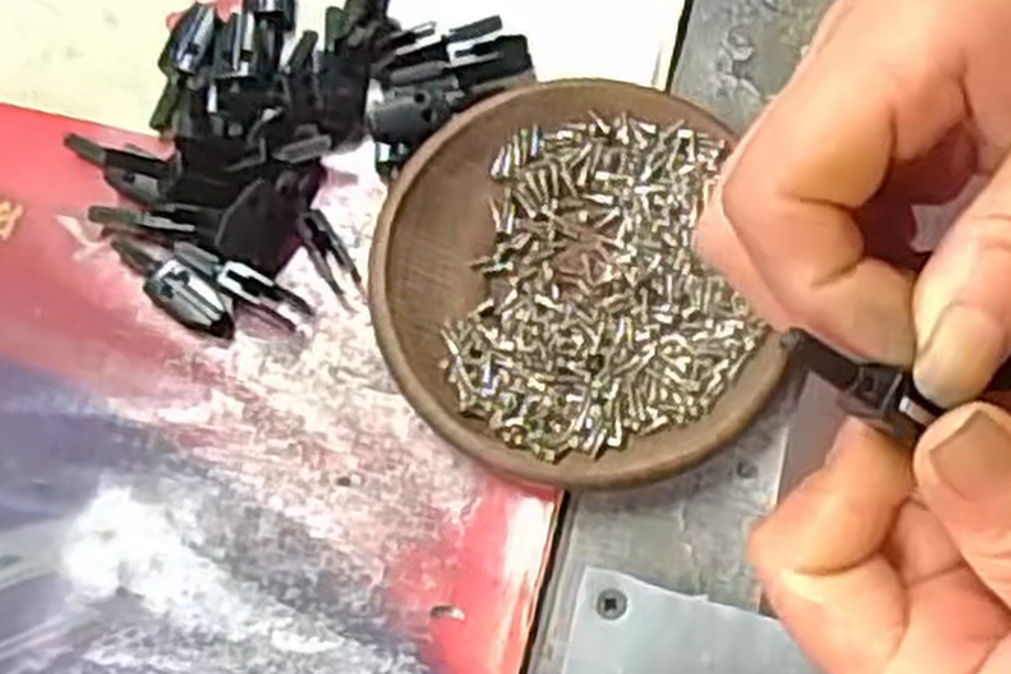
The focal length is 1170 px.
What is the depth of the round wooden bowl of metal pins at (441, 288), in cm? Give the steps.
Edge pixels: (379, 352), (784, 352)
True size ≈ 11.3 cm
Size in the image = 784 - 379 = 405 px
Distance = focal length × true size / size in the image = 1170 × 11.3 / 405 = 32.6 cm
